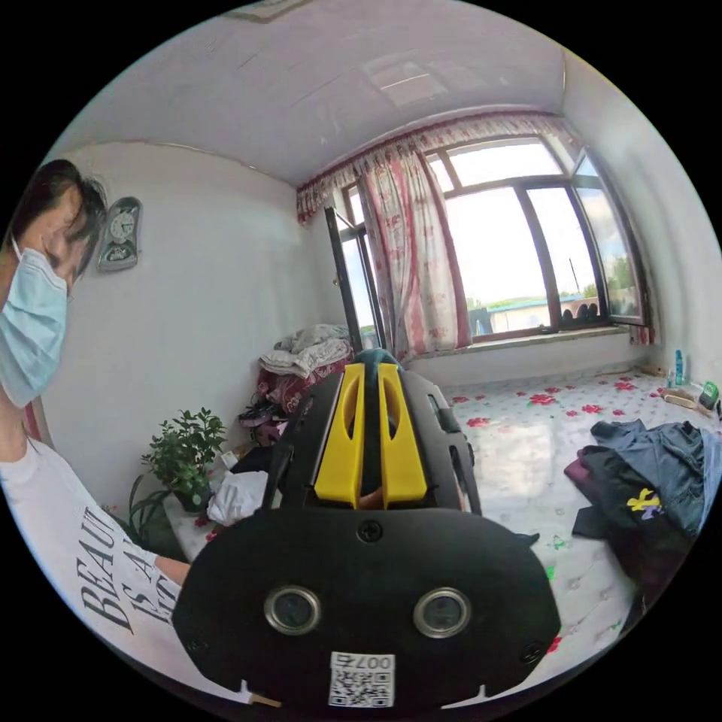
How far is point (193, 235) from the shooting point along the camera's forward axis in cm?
129.5

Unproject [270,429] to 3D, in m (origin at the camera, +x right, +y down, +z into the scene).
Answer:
(-0.694, 0.494, 1.559)

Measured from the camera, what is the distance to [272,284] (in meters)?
2.031

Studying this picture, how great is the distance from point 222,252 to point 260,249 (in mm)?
447

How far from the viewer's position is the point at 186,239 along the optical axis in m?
1.247

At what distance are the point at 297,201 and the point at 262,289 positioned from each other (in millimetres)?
1573

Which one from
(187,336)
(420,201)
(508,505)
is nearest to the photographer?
(508,505)

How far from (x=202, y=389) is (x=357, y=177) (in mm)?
2905

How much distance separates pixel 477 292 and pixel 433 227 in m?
0.822

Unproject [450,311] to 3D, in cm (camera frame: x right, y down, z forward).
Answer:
(92.9, -55.5, 195.4)

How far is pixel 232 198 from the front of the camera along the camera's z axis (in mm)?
1557

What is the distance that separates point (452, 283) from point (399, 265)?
1.886 feet

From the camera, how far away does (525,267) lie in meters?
1.643

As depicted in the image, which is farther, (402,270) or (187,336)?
(402,270)

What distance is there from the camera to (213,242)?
1.463 metres

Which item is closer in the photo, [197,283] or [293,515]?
[293,515]

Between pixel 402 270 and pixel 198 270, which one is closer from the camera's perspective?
pixel 198 270

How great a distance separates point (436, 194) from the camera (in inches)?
69.29

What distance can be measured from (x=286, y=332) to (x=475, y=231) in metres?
2.333

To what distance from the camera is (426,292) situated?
78.99 inches

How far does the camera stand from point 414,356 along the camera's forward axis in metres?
2.135

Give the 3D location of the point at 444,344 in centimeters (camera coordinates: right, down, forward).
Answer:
(87.7, -23.6, 202.2)

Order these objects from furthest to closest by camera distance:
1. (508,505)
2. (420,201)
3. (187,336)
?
1. (420,201)
2. (187,336)
3. (508,505)
